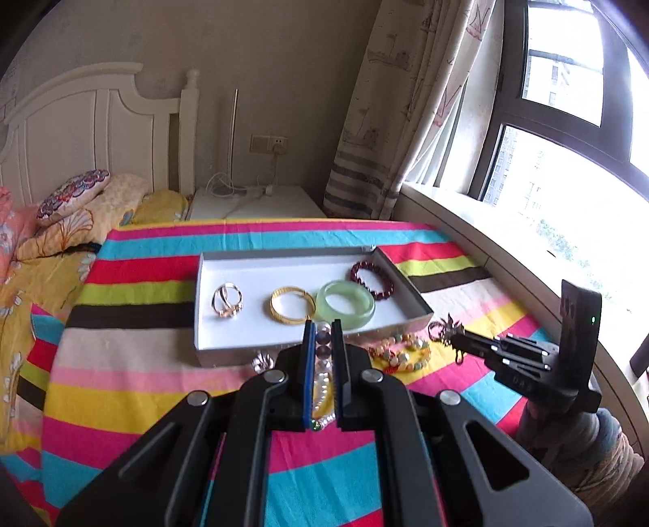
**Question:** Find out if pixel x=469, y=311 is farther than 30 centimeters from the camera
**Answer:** Yes.

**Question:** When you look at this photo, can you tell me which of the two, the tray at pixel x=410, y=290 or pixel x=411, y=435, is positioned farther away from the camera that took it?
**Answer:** The tray at pixel x=410, y=290.

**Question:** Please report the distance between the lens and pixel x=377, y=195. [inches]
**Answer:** About 36.6 inches.

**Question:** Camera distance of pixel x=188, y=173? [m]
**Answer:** About 0.945 meters.

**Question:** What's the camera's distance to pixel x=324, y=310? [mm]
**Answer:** About 301 millimeters.

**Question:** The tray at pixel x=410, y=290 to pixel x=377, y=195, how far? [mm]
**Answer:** About 663 millimeters.

